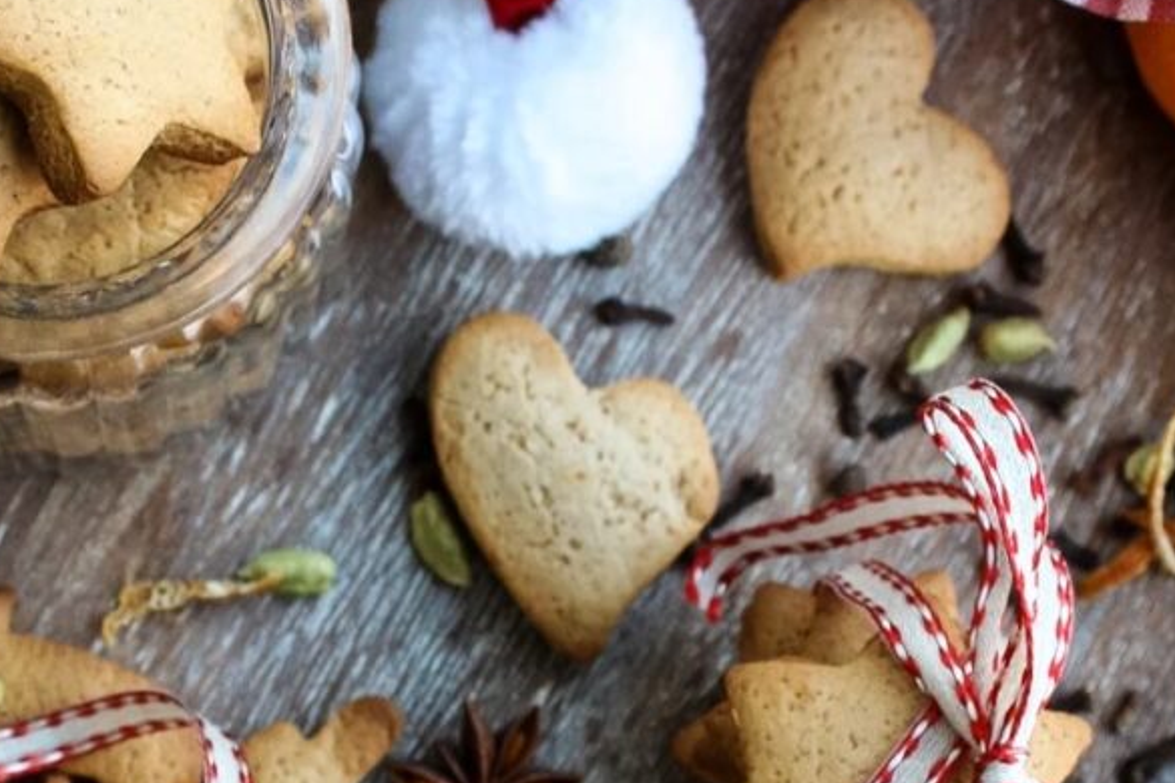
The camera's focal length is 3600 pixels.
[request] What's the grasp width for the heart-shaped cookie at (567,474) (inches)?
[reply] roughly 2.0 inches
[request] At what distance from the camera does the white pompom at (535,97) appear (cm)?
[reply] roughly 54.7 centimeters
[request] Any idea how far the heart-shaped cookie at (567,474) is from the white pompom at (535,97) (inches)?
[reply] roughly 2.4 inches
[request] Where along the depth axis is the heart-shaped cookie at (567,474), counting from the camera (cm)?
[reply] roughly 56.3 centimeters
